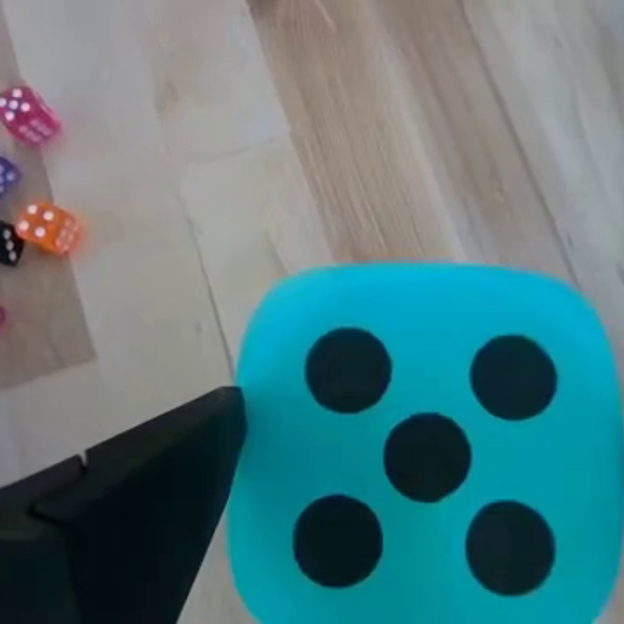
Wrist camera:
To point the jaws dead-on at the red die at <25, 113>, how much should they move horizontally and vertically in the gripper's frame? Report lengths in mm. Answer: left by 138, up by 53
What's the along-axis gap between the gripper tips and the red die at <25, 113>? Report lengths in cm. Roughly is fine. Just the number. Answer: 11
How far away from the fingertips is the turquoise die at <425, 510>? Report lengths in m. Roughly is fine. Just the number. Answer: 0.02
